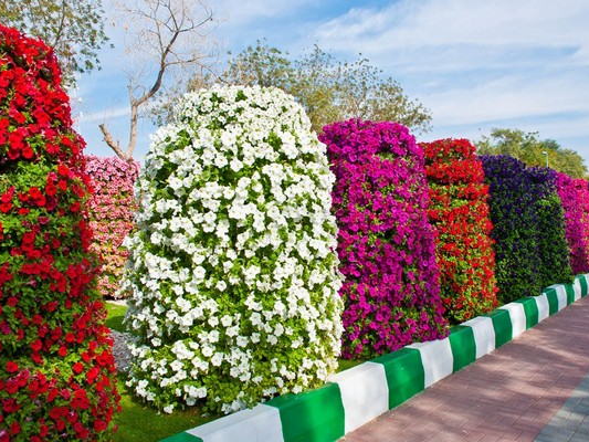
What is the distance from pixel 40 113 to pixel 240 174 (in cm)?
149

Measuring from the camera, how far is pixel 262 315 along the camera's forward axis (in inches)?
148

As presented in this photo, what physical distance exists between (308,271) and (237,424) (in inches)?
49.1

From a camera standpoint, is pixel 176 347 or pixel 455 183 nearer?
pixel 176 347

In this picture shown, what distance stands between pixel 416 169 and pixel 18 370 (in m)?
4.23

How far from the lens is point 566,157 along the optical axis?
77.2 m

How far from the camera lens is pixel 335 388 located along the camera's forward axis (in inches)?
155

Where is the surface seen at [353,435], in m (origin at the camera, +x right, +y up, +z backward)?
(0.42, -1.55, -3.98)

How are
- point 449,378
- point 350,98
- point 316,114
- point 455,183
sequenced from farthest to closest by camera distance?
point 350,98, point 316,114, point 455,183, point 449,378

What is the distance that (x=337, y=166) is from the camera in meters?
5.43

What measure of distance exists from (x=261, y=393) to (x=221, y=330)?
20.1 inches

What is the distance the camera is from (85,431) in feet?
8.88

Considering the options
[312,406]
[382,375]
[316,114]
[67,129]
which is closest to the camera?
[67,129]

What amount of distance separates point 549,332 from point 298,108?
5510 millimetres

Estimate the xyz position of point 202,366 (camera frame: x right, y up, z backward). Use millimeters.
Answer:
(-609, -965, -3680)

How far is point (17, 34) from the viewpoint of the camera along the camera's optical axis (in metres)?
2.71

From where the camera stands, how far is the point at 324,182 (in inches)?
164

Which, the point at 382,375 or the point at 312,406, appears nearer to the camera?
the point at 312,406

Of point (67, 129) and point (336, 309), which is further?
point (336, 309)

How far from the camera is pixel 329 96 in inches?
1190

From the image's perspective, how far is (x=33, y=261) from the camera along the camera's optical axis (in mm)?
2576

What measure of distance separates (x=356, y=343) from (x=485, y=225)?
123 inches

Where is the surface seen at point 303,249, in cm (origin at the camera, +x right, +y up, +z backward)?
(6, -20, -393)
